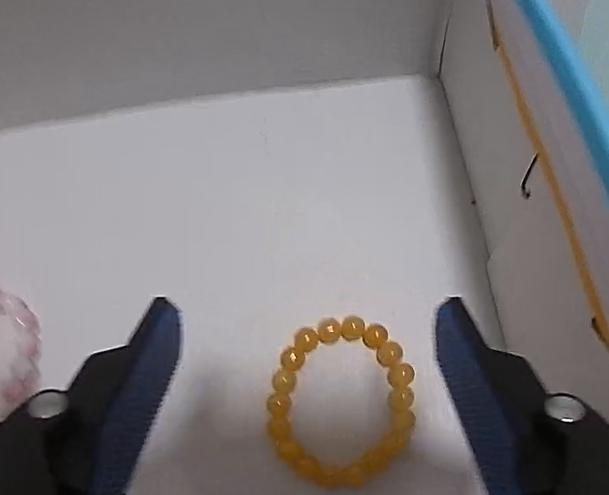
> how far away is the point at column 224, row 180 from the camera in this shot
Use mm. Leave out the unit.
245
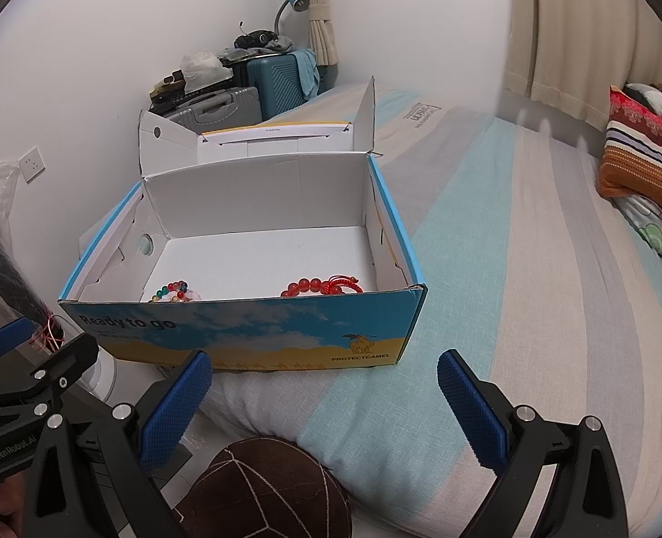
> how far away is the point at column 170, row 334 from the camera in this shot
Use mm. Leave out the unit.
211
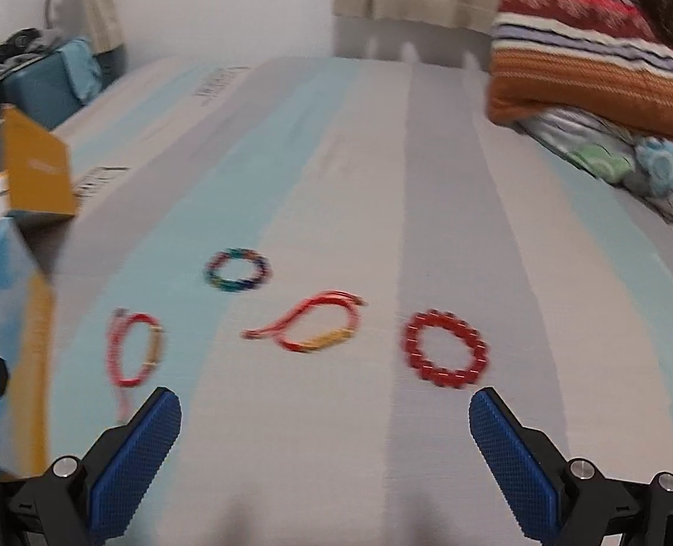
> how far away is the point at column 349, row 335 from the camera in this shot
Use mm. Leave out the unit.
294
